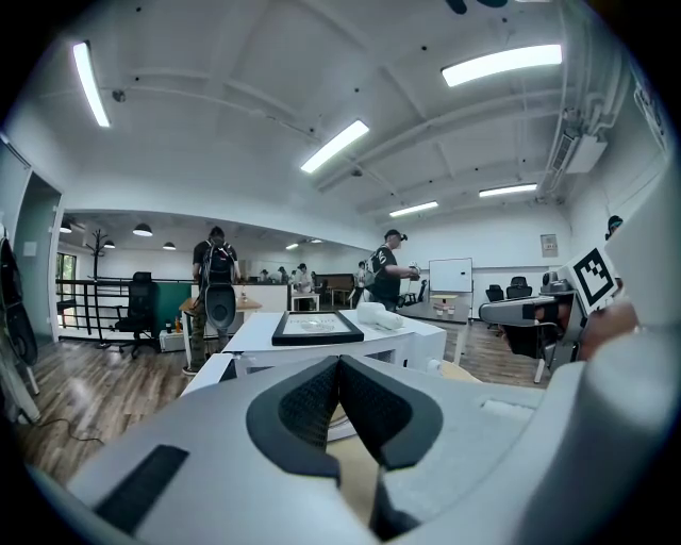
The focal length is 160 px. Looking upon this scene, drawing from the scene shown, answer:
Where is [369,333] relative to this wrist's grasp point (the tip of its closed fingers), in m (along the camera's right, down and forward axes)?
(0.053, 0.066, 0.201)

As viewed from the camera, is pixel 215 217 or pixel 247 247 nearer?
pixel 215 217

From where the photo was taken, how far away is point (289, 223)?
3304mm

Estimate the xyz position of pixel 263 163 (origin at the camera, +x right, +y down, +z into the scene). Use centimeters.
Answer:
(-160.6, -235.4, 281.7)

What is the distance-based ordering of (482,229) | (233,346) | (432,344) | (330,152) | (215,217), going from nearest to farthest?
(233,346) → (432,344) → (330,152) → (215,217) → (482,229)

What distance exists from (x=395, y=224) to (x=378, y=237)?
78.9 centimetres

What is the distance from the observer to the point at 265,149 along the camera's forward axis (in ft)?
8.469

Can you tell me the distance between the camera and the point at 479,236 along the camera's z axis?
3.549m

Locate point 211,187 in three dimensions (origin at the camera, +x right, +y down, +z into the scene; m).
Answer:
(-2.279, -1.548, 2.210)

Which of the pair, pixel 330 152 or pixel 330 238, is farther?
pixel 330 238

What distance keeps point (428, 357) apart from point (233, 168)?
12.459ft

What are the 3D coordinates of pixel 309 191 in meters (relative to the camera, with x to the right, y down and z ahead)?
(-0.742, -2.044, 3.634)

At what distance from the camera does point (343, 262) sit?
591.6cm

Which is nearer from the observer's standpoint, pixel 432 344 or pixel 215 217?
pixel 432 344

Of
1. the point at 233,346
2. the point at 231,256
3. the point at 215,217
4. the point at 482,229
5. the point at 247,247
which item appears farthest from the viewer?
the point at 247,247

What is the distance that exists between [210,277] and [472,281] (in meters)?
5.346

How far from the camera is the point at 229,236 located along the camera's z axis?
4264mm

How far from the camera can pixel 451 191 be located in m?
3.179

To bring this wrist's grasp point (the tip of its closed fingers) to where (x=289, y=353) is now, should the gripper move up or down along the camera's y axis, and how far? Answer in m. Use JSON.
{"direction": "down", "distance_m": 0.070}

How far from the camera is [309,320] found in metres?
0.354

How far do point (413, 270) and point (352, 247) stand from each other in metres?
3.195

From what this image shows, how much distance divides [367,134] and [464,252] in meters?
3.836

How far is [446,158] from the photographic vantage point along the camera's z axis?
2.337 metres

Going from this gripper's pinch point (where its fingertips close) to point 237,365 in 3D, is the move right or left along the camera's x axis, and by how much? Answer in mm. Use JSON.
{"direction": "left", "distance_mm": 161}

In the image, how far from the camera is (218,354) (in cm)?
18.8

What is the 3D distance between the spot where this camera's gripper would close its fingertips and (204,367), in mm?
193

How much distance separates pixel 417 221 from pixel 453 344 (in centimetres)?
385.3
